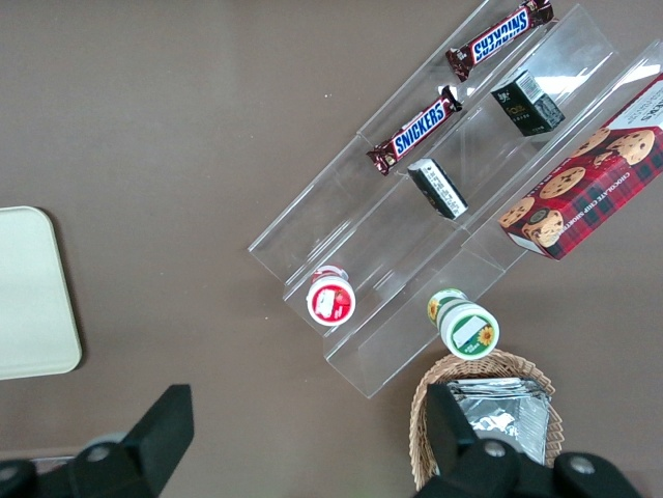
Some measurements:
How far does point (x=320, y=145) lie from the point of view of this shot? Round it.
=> Approximately 23 in
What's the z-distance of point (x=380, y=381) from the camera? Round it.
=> Approximately 21 in
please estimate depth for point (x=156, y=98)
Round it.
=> Approximately 22 in
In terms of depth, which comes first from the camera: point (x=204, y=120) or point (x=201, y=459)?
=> Point (x=204, y=120)
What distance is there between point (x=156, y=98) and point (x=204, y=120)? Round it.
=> Approximately 3 in
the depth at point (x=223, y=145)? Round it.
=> Approximately 23 in
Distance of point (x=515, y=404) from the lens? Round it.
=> Approximately 22 in
